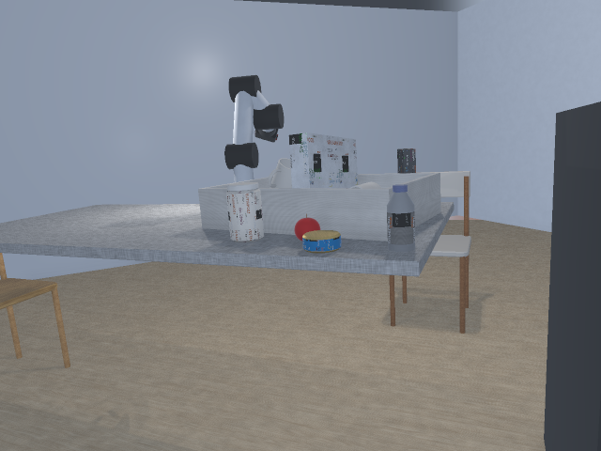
So how far away from us is the spot at pixel (181,256) in this picture, in inches? A rough figure will do.
=> 42 inches
is the camera less than 50 inches away from the spot at pixel (426,233)
Return a boolean.
=> true
Guess how far the box at (322,162) is from the lens. In inches, please. A rough figure will do.
=> 49 inches
How far is the jar at (244,211) from the can at (321,241), in inches? A rough figure will do.
=> 9 inches
the jar at (244,211) further from lens than the can at (321,241)
Return a boolean.
=> true
is the spot at pixel (418,195) behind the bottle at (401,220) depth-wise
Return a boolean.
=> true
Can you tell if the spot at pixel (483,376) is closer to the camera than the spot at pixel (290,144)? Return a boolean.
=> false
The spot at pixel (281,228) and the spot at pixel (238,129): which is further from the camera?
=> the spot at pixel (238,129)
